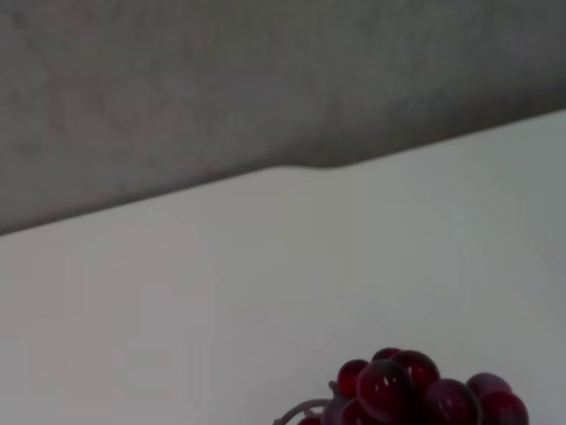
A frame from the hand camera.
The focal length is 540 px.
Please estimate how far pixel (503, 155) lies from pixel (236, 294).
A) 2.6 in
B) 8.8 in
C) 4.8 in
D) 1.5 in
B
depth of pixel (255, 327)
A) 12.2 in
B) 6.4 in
A
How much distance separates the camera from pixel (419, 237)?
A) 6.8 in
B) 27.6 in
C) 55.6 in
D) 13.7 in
D
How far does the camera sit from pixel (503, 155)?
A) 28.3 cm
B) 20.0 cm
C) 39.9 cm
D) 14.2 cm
C
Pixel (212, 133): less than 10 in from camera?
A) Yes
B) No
B
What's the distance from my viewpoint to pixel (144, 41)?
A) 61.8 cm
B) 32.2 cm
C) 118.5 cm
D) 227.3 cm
B
